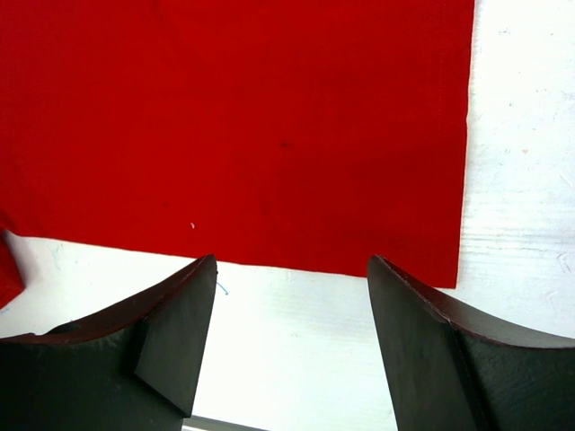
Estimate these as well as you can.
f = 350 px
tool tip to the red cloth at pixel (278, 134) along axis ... 0.113 m
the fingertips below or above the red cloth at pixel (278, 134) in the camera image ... below
